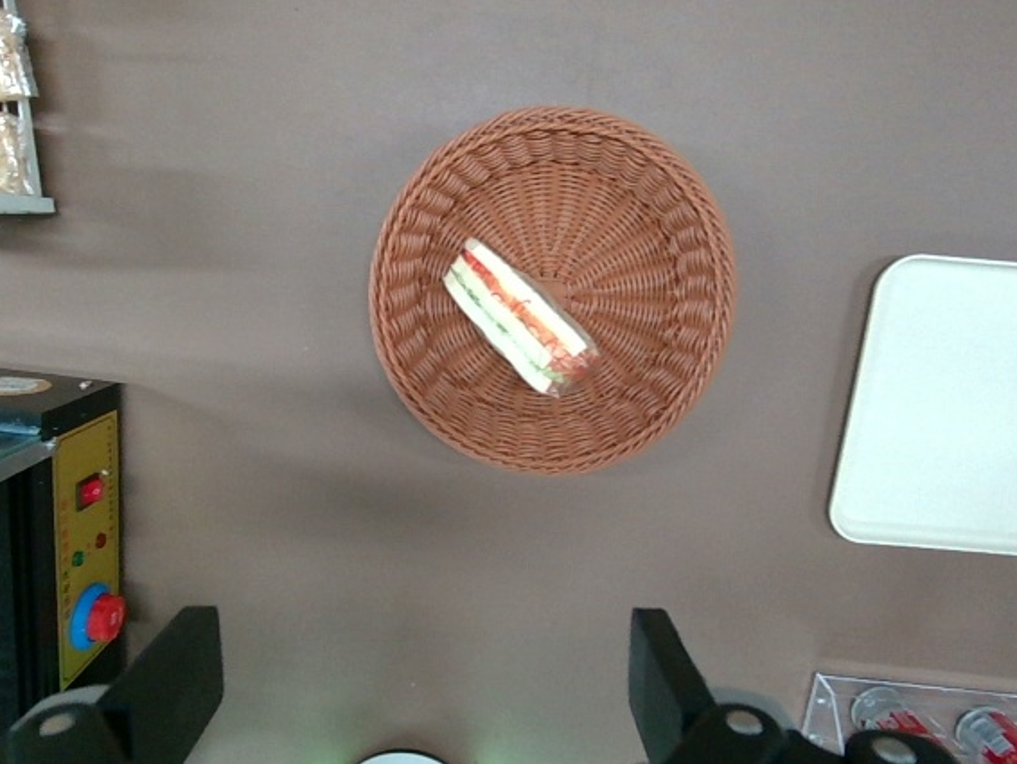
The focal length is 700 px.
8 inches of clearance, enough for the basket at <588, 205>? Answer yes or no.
no
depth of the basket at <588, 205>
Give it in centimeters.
58 centimeters
